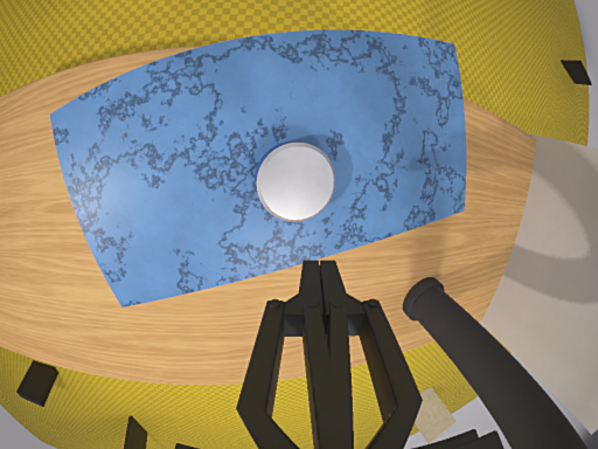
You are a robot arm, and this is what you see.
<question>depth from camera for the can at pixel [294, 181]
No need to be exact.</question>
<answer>0.25m</answer>
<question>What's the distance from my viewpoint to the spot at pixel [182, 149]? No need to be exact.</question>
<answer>0.24m</answer>
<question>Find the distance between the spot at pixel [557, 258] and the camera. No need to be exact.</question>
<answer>0.34m</answer>
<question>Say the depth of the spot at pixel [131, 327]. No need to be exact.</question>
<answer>0.30m</answer>
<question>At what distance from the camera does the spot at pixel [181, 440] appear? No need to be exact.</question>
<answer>1.45m</answer>
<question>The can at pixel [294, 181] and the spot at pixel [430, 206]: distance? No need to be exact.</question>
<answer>0.23m</answer>
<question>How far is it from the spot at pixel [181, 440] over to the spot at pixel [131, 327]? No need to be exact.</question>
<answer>2.30m</answer>
